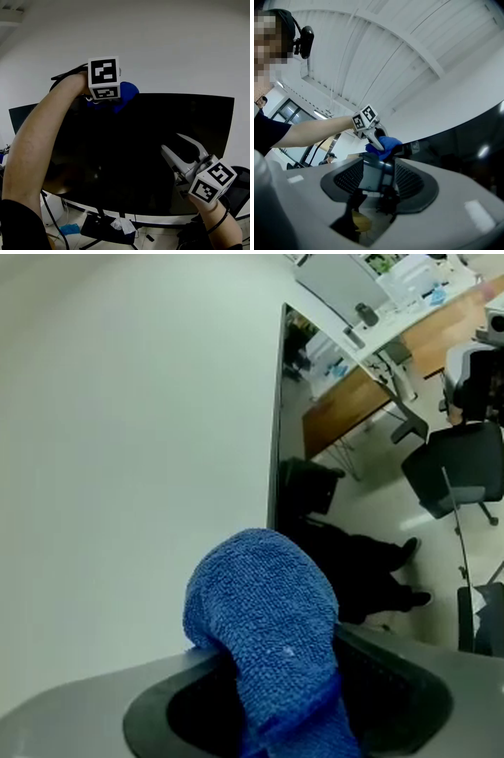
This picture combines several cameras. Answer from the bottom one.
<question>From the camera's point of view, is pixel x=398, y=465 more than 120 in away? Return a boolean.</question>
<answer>false</answer>
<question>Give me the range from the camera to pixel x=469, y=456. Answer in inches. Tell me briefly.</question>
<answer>The range from the camera to pixel x=469, y=456 is 30.3 in.</answer>
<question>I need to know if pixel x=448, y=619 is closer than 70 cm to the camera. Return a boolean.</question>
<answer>false</answer>
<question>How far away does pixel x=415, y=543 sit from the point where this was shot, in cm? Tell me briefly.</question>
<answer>In camera coordinates, pixel x=415, y=543 has a depth of 129.8 cm.</answer>
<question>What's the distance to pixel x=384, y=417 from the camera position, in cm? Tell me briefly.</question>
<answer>In this image, the depth of pixel x=384, y=417 is roughly 187.4 cm.</answer>
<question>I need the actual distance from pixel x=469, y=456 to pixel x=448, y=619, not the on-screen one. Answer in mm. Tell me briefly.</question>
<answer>Taking depth into account, pixel x=469, y=456 and pixel x=448, y=619 are 1048 mm apart.</answer>
